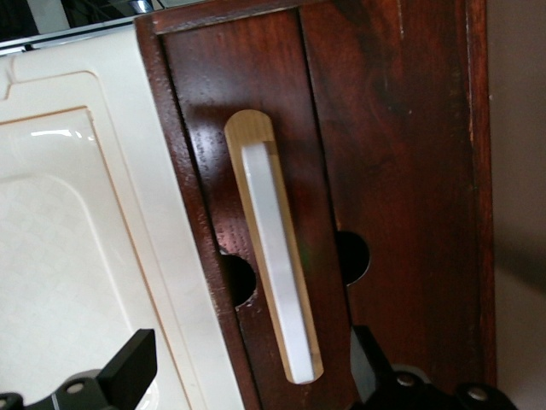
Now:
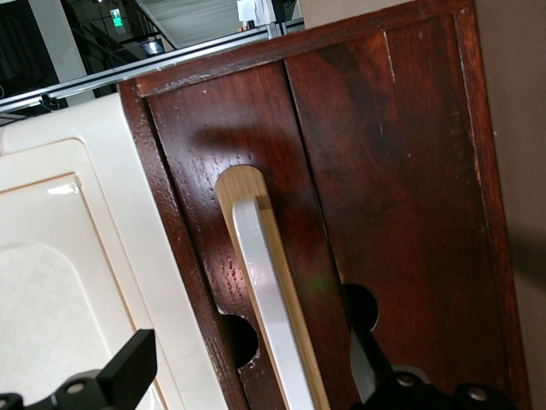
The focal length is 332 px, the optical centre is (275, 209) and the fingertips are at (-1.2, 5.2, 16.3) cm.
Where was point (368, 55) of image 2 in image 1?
[379, 9]
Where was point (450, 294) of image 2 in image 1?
[435, 246]
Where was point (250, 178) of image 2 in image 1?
[259, 123]
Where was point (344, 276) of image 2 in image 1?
[340, 224]
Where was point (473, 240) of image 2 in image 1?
[461, 197]
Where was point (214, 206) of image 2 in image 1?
[222, 149]
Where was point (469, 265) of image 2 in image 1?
[455, 220]
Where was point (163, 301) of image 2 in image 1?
[168, 239]
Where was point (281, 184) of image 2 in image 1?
[287, 132]
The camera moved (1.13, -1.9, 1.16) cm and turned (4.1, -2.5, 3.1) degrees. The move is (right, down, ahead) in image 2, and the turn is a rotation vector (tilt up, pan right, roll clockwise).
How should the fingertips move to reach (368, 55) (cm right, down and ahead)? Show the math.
Match in image 1: (379, 9)
Lens distortion: small
Corrected for the turn = (379, 9) rotated by (-4.1, 2.5, -3.1) degrees = (380, 32)
Disparity in y = 32 - 55 = -23 px
Pixels from centre = 32 - 209 = -177 px
Depth = (focal length × move down - pixels from centre × move ahead) / disparity = (332 × (-1.9) - (-177) × 1.16) / (-23) = (-630.8 - (-205.32)) / (-23) = -425.48 / (-23) = 18.5 cm
Right of the camera = (x - centre x) × depth / focal length = (368 - 275) × 18.5 / 332 = 5.2 cm
Down from the camera = (y - centre y) × depth / focal length = (55 - 209) × 18.5 / 332 = -8.6 cm
From the fingertips = (right, down, depth) - fingertips = (5.2, -8.6, 18.5) - (-1.2, 5.2, 16.3) = (6.4, -13.8, 2.2) cm
If I closed now, would that point be between the fingertips? no
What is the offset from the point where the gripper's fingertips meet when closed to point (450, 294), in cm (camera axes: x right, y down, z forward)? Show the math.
Match in image 1: (435, 246)
Lens distortion: small
Corrected for the turn = (435, 246) rotated by (-4.1, 2.5, -3.1) degrees = (457, 262)
Disparity in y = 262 - 294 = -32 px
Pixels from centre = 262 - 209 = 53 px
Depth = (focal length × move down - pixels from centre × move ahead) / disparity = (332 × (-1.9) - 53 × 1.16) / (-32) = (-630.8 - 61.48) / (-32) = -692.28 / (-32) = 21.6 cm
Right of the camera = (x - centre x) × depth / focal length = (450 - 275) × 21.6 / 332 = 11.4 cm
Down from the camera = (y - centre y) × depth / focal length = (294 - 209) × 21.6 / 332 = 5.5 cm
From the fingertips = (right, down, depth) - fingertips = (11.4, 5.5, 21.6) - (-1.2, 5.2, 16.3) = (12.6, 0.3, 5.3) cm
If I closed now, would that point be between the fingertips? no
